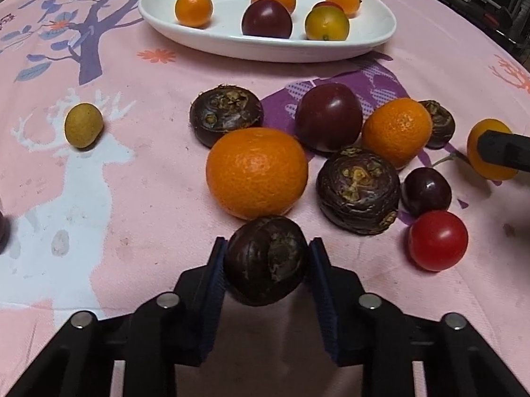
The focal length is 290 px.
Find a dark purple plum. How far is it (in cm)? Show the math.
Pixel: (330, 117)
Endpoints: (324, 154), (333, 82)
Size in pixels = sqrt((333 - 324)**2 + (154 - 82)**2) = 73 px
Physical size ~ 4.0 cm
Distance = focal length * physical size / size in pixels = 290 * 4.0 / 73 = 15.9 cm
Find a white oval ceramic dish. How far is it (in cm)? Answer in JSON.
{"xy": [367, 43], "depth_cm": 18.7}
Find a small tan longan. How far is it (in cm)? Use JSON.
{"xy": [84, 126], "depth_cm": 14.6}
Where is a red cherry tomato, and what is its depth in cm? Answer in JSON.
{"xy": [437, 240], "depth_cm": 11.2}
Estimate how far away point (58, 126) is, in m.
0.163
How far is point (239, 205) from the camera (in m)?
0.118
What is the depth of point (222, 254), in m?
0.107
